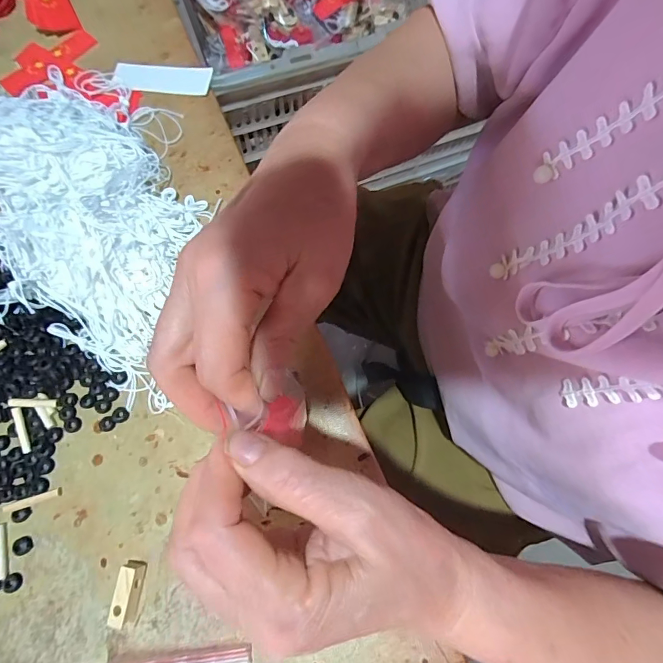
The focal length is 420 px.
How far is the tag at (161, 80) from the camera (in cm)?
36.0
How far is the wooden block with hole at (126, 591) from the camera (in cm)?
24.3
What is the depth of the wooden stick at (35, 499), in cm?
26.1
